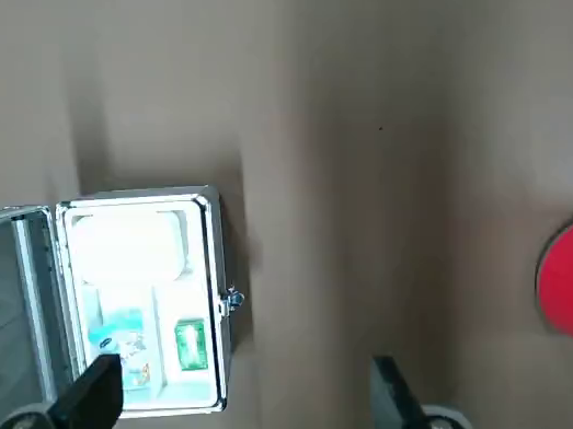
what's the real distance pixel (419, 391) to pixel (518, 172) About 344mm.
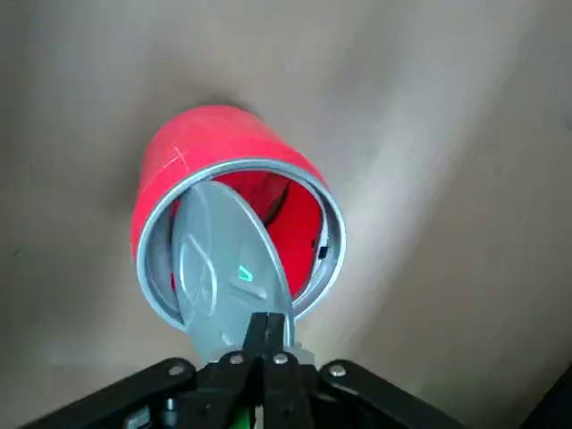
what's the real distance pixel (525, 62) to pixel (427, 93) About 174mm.
